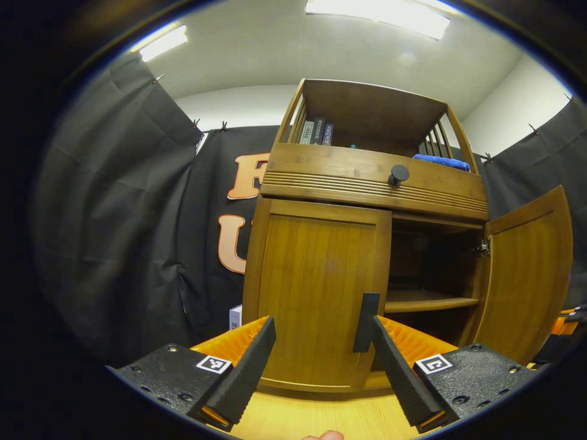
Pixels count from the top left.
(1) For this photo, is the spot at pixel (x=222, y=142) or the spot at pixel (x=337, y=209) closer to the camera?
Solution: the spot at pixel (x=337, y=209)
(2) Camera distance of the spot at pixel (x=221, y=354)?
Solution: 0.085 metres
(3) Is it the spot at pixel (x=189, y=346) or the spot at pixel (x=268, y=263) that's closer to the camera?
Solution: the spot at pixel (x=268, y=263)
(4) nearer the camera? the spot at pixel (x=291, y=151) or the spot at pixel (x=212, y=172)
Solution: the spot at pixel (x=291, y=151)
